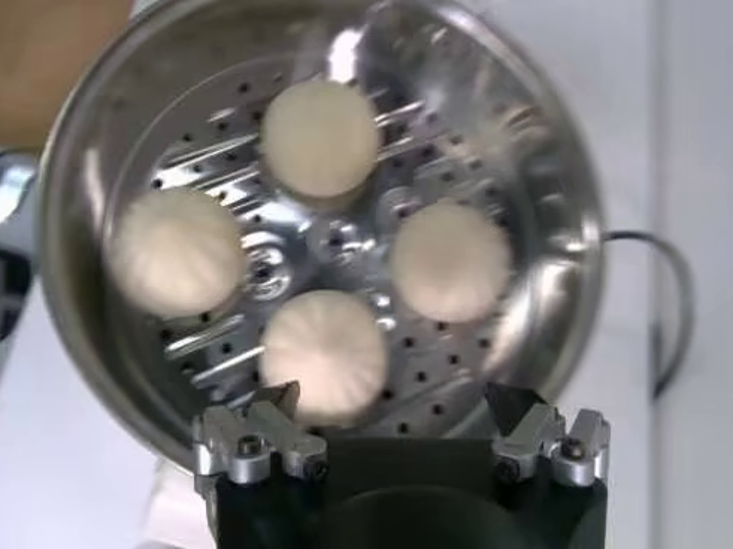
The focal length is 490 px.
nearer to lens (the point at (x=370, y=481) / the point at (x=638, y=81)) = point at (x=370, y=481)
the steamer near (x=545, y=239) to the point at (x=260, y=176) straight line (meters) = 0.188
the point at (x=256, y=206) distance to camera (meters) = 0.319
